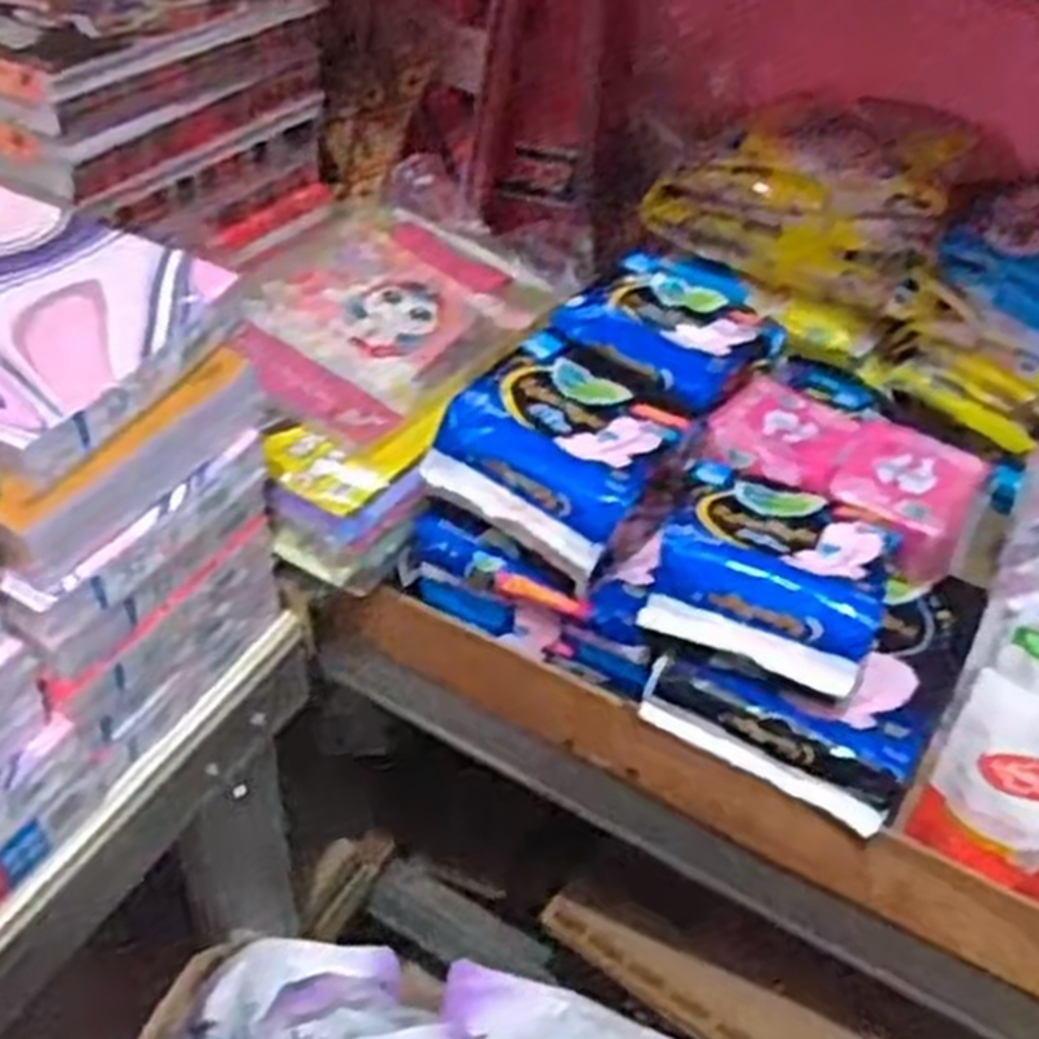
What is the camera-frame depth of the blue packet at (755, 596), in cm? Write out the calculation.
Edge pixels: (626, 558), (877, 649)
Real span parallel to the image plane ≈ 14.8 cm
Apparent span = √((877 − 626)² + (649 − 558)²) = 267 px
Focal length ≈ 1200 px
Depth = focal length × real span / apparent span = 1200 × 14.8 / 267 = 66.5 cm
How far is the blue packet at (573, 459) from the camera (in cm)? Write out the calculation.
Edge pixels: (458, 393), (639, 506)
Real span parallel to the image plane ≈ 12.9 cm
Apparent span = √((639 − 458)² + (506 − 393)²) = 213 px
Depth = focal length × real span / apparent span = 1200 × 12.9 / 213 = 72.7 cm
